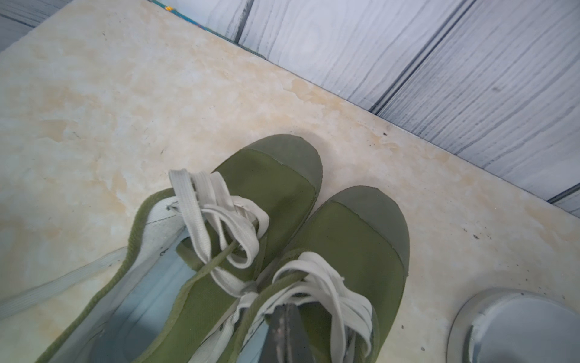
Can you tell how far the pale blue insole at (147, 311) is from the camera? ~165 mm.
Between the spot at (281, 47) and the spot at (407, 184), which is further from where the shot was taken? The spot at (281, 47).
Depth estimate for the spot at (513, 263), please. ~214 mm.
What distance separates the pale blue insole at (147, 311) from the spot at (57, 153)? ~211 mm.
Now find how far the spot at (407, 184) is from the spot at (281, 47). ~242 mm.
